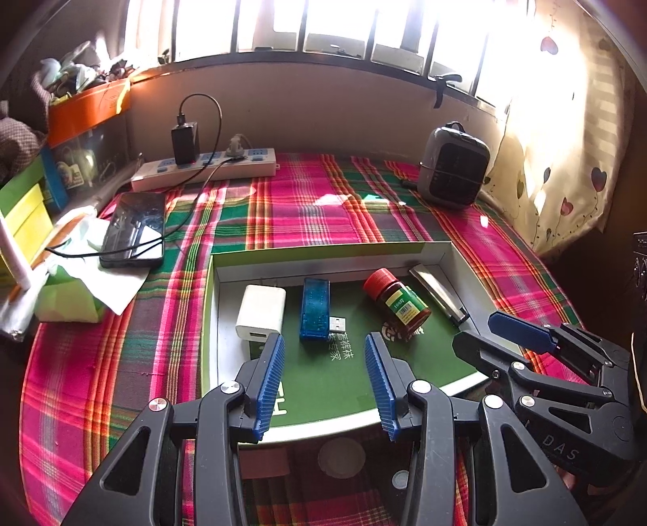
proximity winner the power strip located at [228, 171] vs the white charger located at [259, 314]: the white charger
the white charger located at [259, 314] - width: 1.3 inches
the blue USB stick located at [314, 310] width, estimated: 0.9 inches
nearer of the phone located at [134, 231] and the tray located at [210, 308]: the tray
